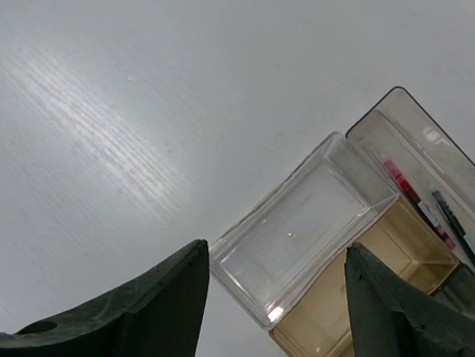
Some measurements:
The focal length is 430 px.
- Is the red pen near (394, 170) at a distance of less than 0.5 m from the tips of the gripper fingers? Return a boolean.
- True
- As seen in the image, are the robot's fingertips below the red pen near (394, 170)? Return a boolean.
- True
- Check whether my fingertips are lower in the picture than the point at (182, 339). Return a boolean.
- False
